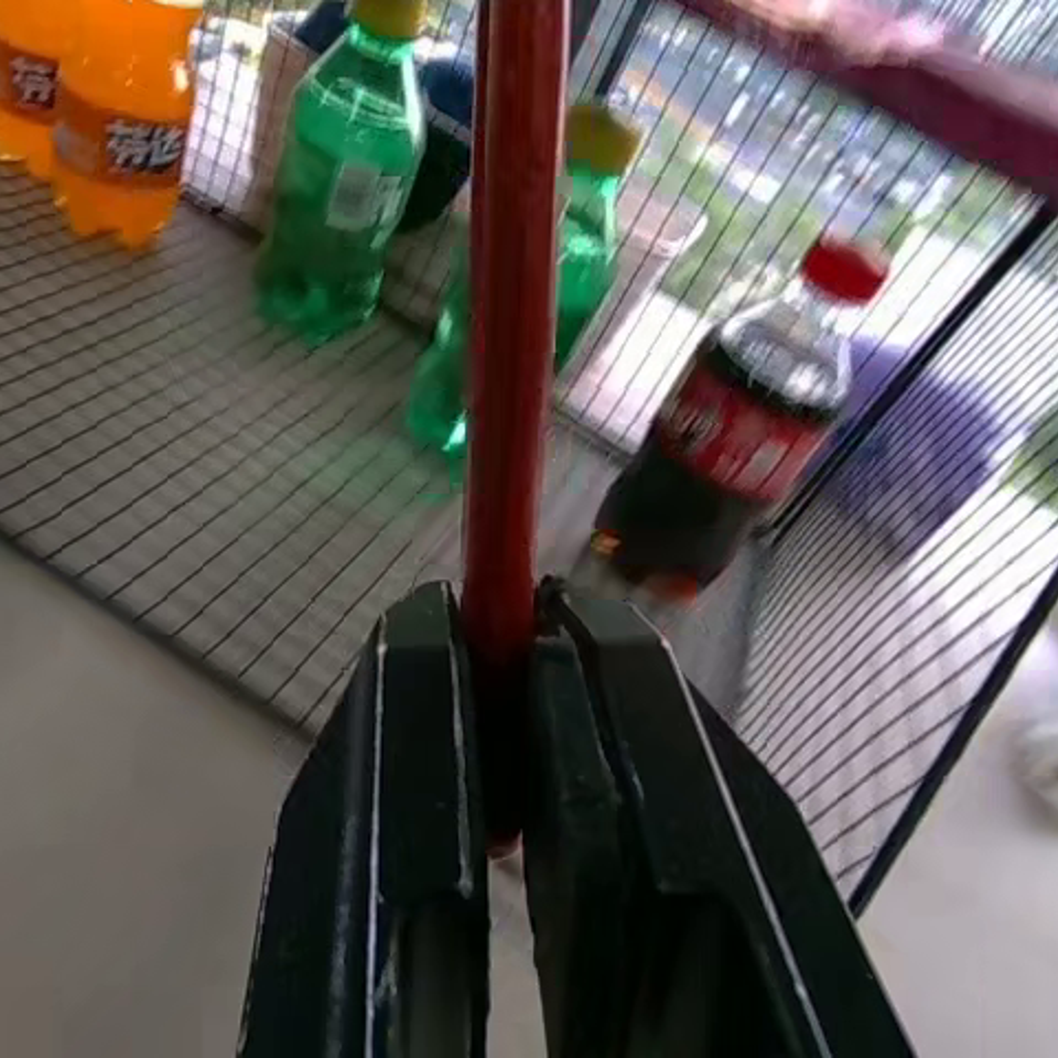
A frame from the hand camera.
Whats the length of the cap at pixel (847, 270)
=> around 2.6 cm
